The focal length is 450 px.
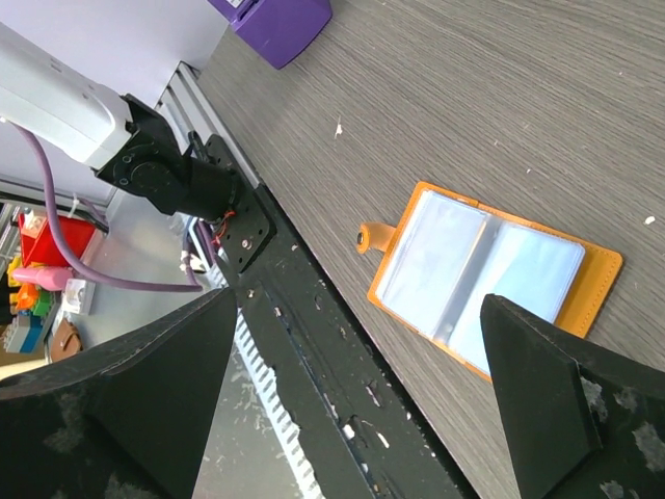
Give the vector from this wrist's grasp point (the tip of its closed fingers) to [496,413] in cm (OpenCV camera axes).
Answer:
(9.7, 8.7, 13.0)

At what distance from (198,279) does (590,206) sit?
434mm

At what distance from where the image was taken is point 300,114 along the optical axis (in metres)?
0.48

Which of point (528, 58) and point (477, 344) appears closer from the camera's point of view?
point (477, 344)

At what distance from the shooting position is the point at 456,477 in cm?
29.0

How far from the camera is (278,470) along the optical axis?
39.8cm

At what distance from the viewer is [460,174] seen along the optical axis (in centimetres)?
33.1

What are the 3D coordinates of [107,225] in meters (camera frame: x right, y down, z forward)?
(-0.381, -0.041, 0.788)

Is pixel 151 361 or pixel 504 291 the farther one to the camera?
pixel 504 291

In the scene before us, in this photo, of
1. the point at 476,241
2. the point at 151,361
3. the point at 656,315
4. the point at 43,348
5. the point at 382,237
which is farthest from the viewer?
the point at 43,348

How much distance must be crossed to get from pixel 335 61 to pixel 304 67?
4.7 centimetres

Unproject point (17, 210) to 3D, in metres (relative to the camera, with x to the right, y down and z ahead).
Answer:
(-0.797, -0.099, 1.187)

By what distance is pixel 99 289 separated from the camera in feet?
2.48

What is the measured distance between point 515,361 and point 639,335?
0.562 feet

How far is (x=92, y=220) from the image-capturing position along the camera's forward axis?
78.4 cm

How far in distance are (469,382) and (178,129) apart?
564 mm

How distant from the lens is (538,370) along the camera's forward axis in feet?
0.32

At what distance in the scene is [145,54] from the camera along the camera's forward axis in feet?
2.26

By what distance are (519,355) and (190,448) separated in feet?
0.29

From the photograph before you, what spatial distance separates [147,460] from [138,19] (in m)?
0.71

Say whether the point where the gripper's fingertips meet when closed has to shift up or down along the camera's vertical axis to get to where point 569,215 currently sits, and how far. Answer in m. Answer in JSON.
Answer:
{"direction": "up", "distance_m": 0.039}

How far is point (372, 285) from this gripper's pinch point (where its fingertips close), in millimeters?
215

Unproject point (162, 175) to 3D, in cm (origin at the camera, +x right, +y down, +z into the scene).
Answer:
(-15.9, -7.0, 43.3)

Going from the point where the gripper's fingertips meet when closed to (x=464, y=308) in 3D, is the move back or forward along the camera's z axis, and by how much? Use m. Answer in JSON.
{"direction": "forward", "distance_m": 0.148}

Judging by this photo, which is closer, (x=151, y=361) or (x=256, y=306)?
(x=151, y=361)

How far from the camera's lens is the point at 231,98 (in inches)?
23.34

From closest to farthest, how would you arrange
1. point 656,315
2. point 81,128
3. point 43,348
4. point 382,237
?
point 656,315, point 382,237, point 81,128, point 43,348
